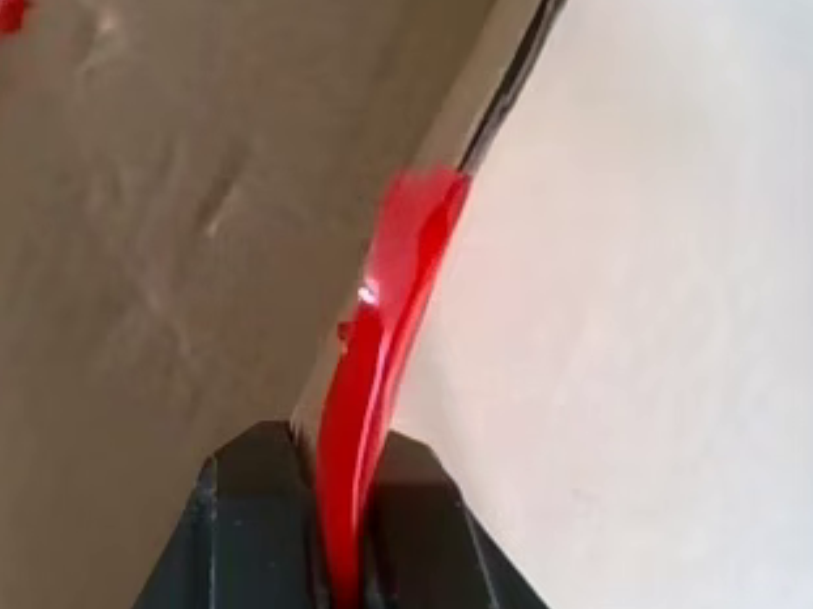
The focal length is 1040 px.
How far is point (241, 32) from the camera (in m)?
0.122
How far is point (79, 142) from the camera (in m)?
0.128
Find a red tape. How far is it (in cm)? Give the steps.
Pixel: (422, 205)
Edges: (327, 565), (428, 172)
Apparent size = sqrt((428 - 327)^2 + (565 - 172)^2) = 406 px
True size ≈ 2.8 cm
Distance from the camera = focal length * true size / apparent size = 1040 * 2.8 / 406 = 7.2 cm
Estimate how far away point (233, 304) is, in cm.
12.1
